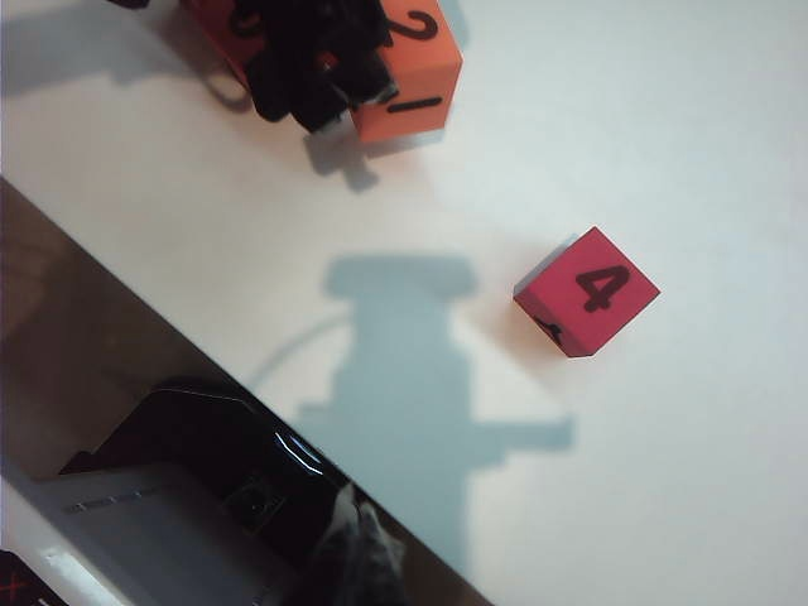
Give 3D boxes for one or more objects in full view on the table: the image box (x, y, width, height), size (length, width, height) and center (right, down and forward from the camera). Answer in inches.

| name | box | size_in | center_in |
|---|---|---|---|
| red cube | [514, 227, 145, 130] | [2.2, 2.0, 2.0] | [3.9, -0.1, 13.0] |

